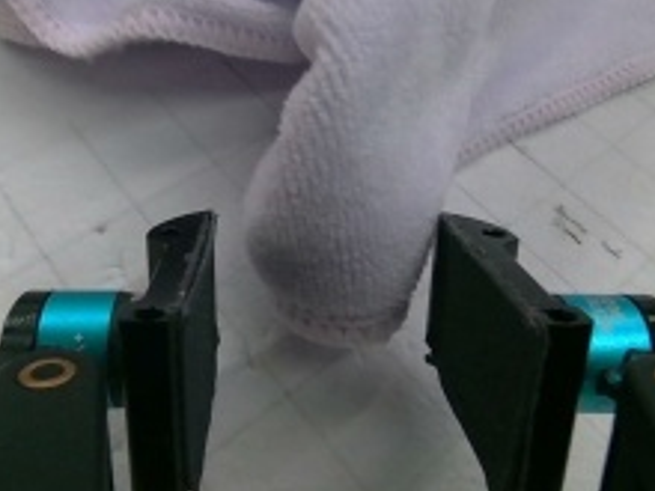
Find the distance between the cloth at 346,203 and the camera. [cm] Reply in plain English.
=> The depth of the cloth at 346,203 is 9.1 centimeters.
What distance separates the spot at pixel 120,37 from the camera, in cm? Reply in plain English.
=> The estimated depth of the spot at pixel 120,37 from the camera is 12.4 centimeters.
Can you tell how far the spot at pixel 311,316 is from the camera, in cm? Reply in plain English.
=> The camera sees the spot at pixel 311,316 at a depth of 10.0 centimeters.
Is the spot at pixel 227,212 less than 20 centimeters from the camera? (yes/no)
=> Yes
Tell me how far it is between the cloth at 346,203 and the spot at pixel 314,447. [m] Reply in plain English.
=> The 3D distance between the cloth at 346,203 and the spot at pixel 314,447 comes to 0.043 meters.
